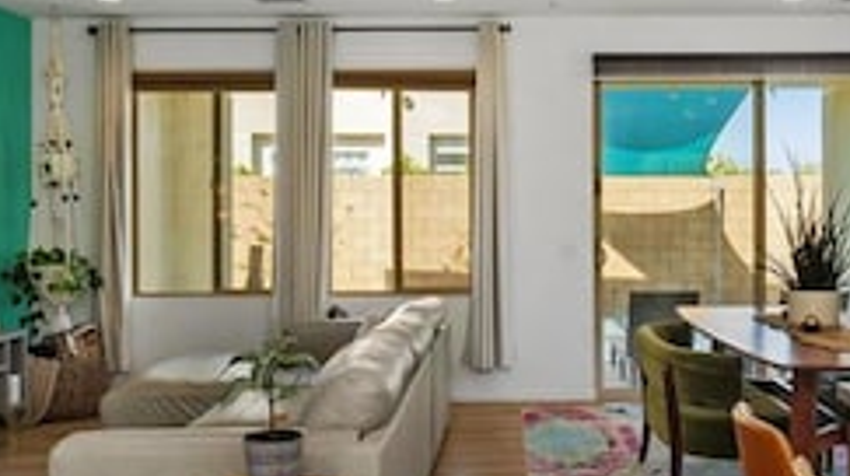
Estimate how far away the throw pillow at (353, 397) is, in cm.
342.2
